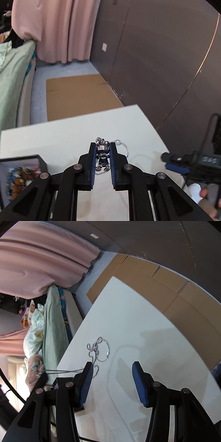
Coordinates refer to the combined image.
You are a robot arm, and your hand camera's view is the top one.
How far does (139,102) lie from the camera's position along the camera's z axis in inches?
32.97

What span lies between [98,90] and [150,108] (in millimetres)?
574

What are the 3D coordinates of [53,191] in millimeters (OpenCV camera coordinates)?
(-38, 55, 52)

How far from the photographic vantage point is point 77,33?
3.640ft

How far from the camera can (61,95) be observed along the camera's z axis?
949mm

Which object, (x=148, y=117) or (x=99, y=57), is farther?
(x=99, y=57)

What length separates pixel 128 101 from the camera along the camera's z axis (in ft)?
3.146

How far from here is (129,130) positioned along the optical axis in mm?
291

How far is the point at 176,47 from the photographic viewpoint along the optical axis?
1.518 ft

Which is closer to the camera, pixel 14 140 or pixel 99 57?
pixel 14 140

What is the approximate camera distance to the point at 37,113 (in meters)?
0.750

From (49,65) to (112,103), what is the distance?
3.572ft

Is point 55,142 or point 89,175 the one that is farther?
point 55,142

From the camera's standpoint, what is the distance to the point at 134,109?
1.153 ft

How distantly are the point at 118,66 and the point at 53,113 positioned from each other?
71.9 centimetres

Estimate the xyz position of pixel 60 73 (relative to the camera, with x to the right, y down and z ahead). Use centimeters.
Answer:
(-61.5, -48.1, 121.5)

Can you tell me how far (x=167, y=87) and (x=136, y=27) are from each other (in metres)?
0.521
